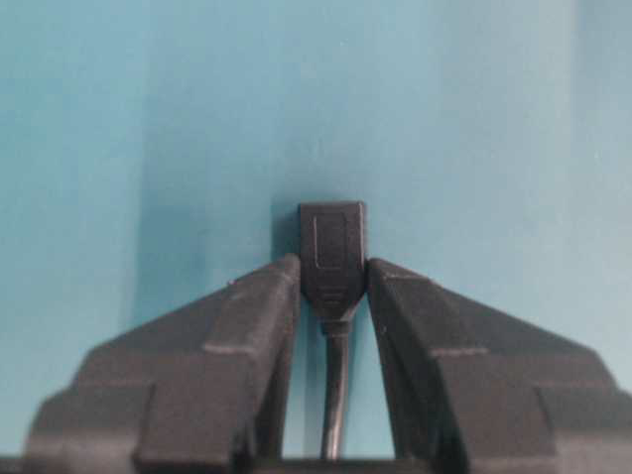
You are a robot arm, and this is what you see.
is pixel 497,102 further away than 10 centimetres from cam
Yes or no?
yes

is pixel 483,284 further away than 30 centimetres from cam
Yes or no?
no

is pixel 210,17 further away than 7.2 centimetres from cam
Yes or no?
yes

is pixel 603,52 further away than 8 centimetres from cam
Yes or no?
yes

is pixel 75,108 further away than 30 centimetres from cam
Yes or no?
no

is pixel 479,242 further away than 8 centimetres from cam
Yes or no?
yes

